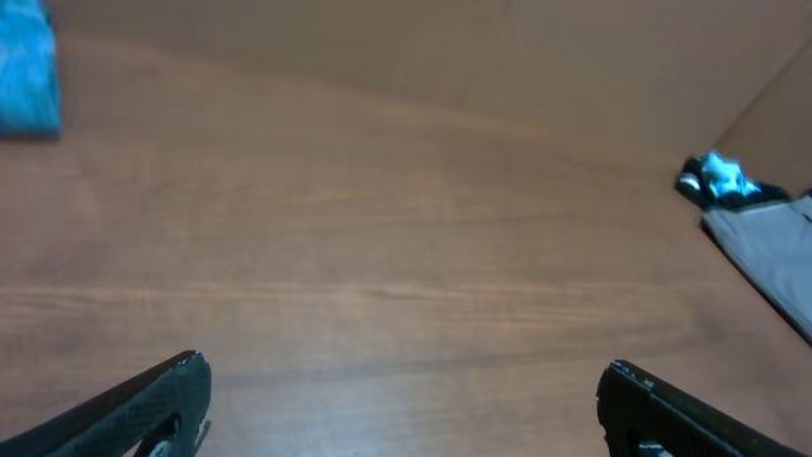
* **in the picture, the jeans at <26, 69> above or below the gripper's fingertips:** above
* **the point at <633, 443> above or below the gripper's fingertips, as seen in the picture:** below
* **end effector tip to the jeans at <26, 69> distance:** 15.6 inches
